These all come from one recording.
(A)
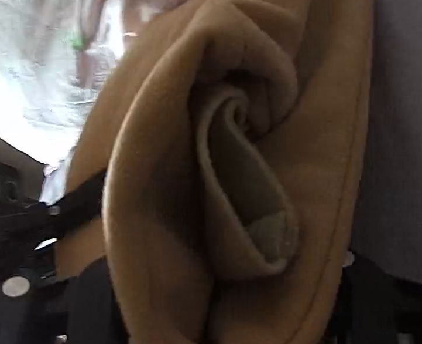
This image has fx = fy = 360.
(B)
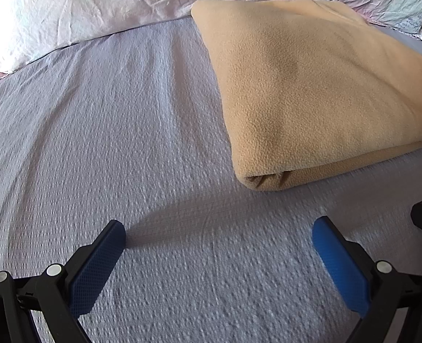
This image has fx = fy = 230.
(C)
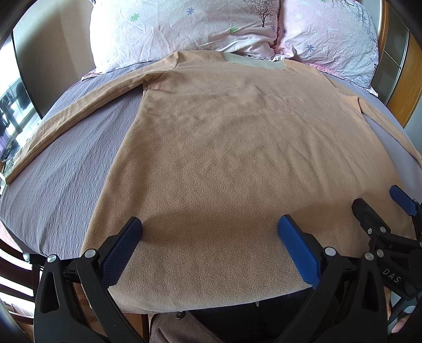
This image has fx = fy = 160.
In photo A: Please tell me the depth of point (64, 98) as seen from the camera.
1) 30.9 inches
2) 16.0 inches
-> 2
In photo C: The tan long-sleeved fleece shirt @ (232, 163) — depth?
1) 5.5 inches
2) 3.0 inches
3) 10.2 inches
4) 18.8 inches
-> 1
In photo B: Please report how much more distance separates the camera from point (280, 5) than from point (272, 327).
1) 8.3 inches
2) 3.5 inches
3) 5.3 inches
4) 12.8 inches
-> 3
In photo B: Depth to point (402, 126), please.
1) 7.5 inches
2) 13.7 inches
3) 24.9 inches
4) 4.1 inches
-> 4
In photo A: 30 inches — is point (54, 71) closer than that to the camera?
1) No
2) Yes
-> 2
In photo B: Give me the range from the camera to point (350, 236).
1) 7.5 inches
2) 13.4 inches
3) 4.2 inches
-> 3
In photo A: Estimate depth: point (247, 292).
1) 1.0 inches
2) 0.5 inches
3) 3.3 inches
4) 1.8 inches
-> 3
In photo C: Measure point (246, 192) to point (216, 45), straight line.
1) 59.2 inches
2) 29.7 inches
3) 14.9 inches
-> 3
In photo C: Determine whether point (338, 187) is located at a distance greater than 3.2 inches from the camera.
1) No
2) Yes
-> 2
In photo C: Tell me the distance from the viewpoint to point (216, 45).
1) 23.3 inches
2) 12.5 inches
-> 2
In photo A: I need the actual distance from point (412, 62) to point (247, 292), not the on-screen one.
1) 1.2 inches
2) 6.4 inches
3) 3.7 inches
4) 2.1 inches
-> 3
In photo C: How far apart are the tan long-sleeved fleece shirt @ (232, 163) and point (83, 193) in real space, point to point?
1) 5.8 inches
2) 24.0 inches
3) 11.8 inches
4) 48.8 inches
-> 1
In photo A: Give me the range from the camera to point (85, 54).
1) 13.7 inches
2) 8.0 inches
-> 1
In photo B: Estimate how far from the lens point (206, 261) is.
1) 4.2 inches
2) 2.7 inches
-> 1
